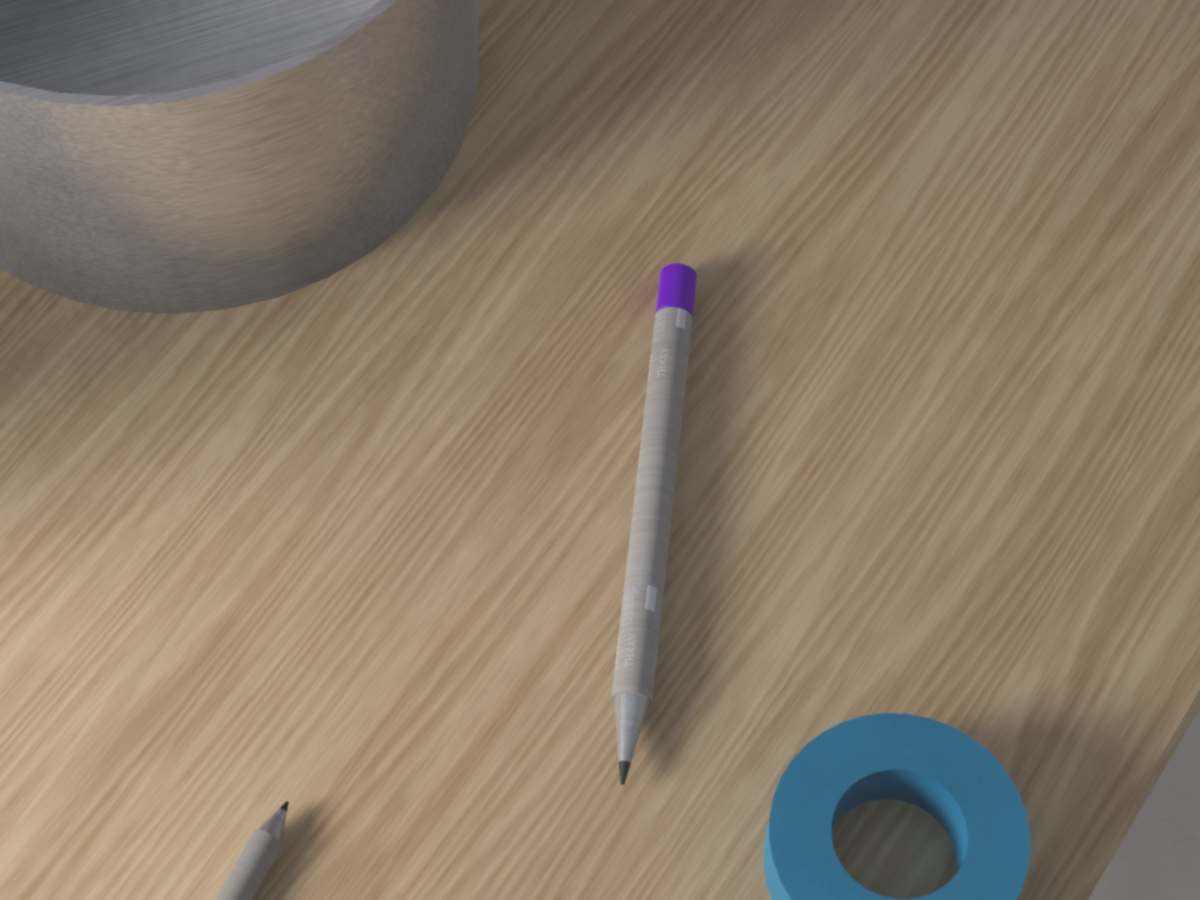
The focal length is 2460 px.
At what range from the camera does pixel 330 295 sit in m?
0.670

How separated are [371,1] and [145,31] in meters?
0.066

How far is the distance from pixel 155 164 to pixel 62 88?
108 mm

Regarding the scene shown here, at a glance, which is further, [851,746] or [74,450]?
[74,450]

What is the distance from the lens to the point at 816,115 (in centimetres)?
70.2

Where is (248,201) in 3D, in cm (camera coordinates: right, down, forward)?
(-8.9, -6.3, 62.7)

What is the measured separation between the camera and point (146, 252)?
0.640 m

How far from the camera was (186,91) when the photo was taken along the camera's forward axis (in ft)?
1.920

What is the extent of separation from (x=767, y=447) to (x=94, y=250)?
0.183 m

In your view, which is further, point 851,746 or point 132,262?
point 132,262

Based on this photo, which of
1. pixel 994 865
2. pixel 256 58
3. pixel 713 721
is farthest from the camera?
pixel 256 58

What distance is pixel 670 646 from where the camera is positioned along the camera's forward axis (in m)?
0.620

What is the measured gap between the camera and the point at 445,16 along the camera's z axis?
0.634 metres

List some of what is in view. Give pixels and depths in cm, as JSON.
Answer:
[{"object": "pen", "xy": [652, 508], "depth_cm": 62.8}]

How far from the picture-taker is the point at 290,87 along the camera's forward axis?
0.595m

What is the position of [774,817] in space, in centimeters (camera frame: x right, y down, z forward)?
(4.1, 8.6, 57.7)

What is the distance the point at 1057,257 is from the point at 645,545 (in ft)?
0.490

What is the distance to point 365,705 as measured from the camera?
61.1cm
